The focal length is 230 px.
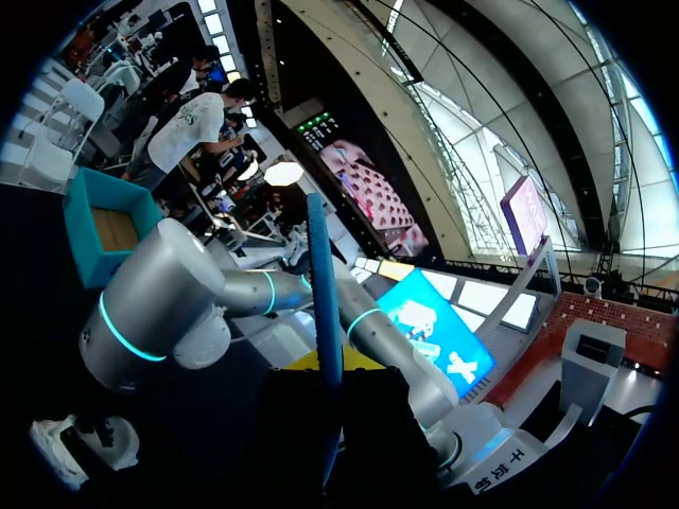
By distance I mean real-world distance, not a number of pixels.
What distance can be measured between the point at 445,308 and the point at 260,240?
3.321m

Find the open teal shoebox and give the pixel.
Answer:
(77, 217)

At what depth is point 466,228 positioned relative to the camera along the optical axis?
5418 mm

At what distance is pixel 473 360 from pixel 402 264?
16.477 feet

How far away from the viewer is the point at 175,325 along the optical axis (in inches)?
5.88

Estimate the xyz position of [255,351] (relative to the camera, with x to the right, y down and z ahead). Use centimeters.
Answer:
(-39.5, 44.1, 96.0)

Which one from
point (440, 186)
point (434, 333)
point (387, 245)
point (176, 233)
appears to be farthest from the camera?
point (387, 245)

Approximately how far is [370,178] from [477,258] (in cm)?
369.4

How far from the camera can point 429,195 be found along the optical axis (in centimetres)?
552.8

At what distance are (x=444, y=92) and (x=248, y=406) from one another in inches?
226.94

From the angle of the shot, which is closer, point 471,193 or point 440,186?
point 471,193

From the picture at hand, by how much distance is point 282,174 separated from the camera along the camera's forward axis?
5423 millimetres

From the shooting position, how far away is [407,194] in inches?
237.51

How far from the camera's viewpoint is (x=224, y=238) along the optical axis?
2.334 m

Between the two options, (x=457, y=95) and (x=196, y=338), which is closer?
(x=196, y=338)

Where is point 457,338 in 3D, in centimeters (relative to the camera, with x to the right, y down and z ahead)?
(88.8, 58.8, 142.0)

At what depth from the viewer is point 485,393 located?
157.4 cm

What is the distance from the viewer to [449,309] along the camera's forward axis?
4.935ft
